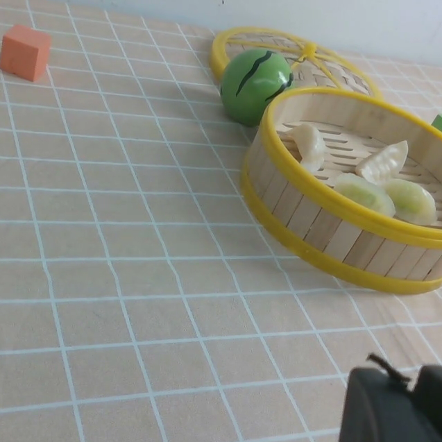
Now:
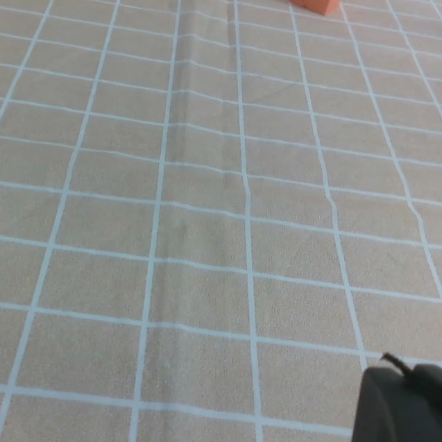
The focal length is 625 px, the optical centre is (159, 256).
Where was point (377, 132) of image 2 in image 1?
[82, 199]
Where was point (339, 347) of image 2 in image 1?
[57, 402]
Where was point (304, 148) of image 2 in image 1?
[22, 224]
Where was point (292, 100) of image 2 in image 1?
[9, 177]
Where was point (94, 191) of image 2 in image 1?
out of view
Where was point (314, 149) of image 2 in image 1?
[31, 224]
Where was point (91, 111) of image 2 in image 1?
out of view
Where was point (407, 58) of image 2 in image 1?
[105, 120]
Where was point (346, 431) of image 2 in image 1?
out of view
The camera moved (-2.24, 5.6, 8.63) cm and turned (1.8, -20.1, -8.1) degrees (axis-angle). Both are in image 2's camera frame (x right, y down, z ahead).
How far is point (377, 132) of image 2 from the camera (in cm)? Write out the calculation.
Same point in image 1: (82, 199)
Lens distortion: small
Without the rotation = (82, 199) rotated by (-1.8, 20.1, 8.1) degrees = (311, 223)
Shift in y = 223 - 132 = 91 px
Pixels from centre = 223 - 256 = -33 px
Depth = (focal length * move down - pixels from centre * move ahead) / shift = (625 * 5.6 - (-33) * 8.63) / 91 = (3500 - (-284.79)) / 91 = 3784.79 / 91 = 41.6 cm
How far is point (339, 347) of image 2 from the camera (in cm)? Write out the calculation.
Same point in image 1: (57, 402)
Lens distortion: small
Without the rotation = (57, 402) rotated by (-1.8, 20.1, 8.1) degrees = (257, 423)
Shift in x = 257 - 339 = -82 px
Pixels from centre = 257 - 159 = 98 px
Depth = (focal length * move right - pixels from centre * move ahead) / shift = (625 * (-2.24) - 98 * 8.63) / (-82) = (-1400 - 845.74) / (-82) = -2245.74 / (-82) = 27.4 cm
